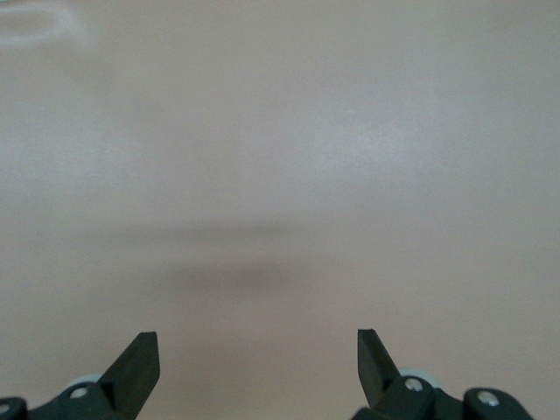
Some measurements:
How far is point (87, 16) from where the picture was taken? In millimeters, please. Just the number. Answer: 613
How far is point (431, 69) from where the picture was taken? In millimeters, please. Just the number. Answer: 571
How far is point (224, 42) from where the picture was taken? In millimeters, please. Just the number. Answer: 596
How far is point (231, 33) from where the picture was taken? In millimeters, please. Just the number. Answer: 594
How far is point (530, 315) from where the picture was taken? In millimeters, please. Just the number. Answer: 596
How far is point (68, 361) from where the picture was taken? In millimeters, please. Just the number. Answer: 684
